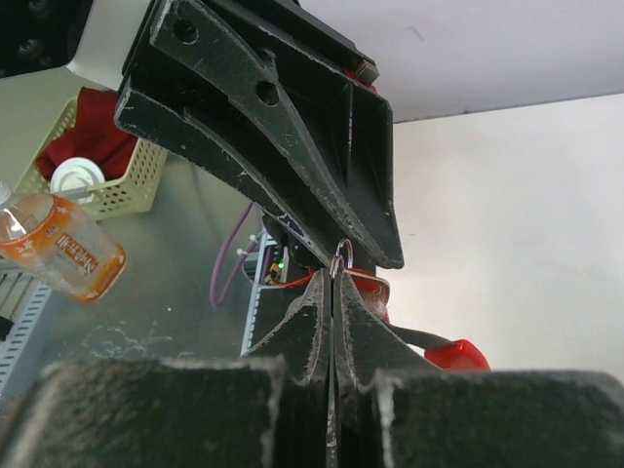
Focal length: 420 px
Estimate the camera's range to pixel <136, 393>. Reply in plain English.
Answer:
About 3.3 centimetres from the camera.
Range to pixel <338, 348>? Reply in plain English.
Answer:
8.3 centimetres or so.
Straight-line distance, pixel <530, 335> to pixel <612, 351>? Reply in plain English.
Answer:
~7.8 centimetres
